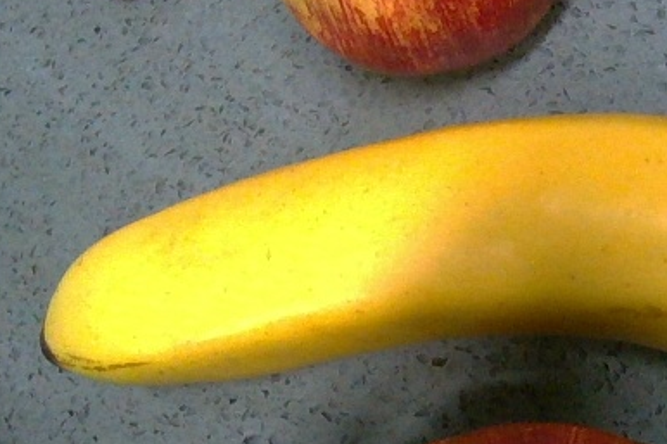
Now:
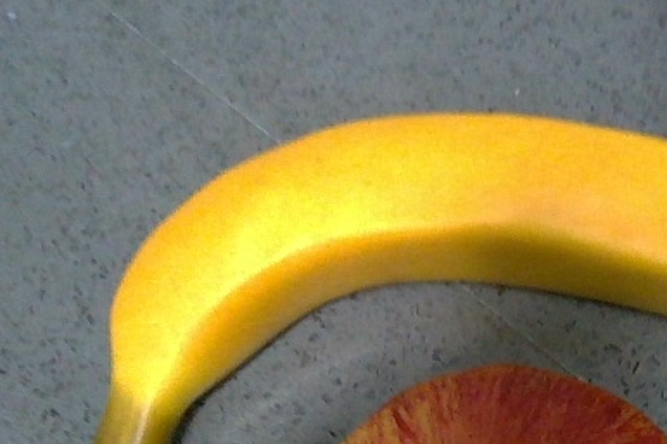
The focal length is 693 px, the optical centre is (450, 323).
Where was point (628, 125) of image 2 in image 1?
out of view
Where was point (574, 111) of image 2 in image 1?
out of view
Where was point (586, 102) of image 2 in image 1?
out of view
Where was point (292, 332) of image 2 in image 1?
out of view
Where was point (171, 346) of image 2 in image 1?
out of view
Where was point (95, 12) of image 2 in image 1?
out of view
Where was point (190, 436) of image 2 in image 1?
out of view
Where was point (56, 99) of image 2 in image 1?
out of view
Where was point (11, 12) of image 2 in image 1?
out of view
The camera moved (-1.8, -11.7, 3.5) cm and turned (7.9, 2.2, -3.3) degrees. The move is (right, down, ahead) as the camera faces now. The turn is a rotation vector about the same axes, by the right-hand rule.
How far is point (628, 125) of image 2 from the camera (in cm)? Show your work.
Match in image 1: out of view, so can't triangulate
Depth by eye ≈ 20.1 cm
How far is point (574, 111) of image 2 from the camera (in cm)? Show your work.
Match in image 1: out of view, so can't triangulate
Depth by eye ≈ 20.6 cm
